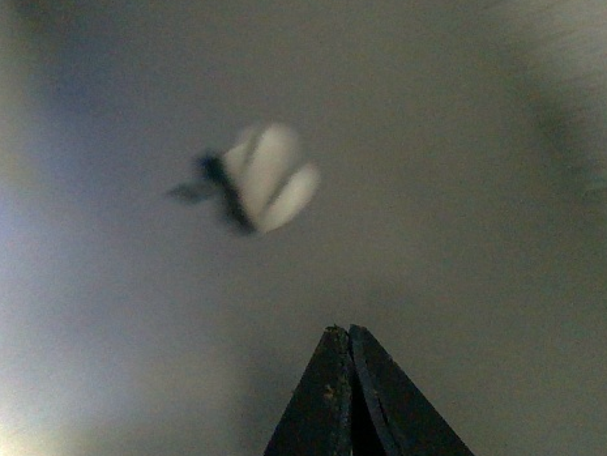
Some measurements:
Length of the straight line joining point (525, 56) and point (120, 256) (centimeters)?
17.5 cm
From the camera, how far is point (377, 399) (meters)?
0.079 m
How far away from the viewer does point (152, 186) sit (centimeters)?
14.2 cm
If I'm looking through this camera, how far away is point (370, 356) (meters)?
0.089 m
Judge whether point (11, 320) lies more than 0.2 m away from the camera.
Nope
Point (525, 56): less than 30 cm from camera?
Yep
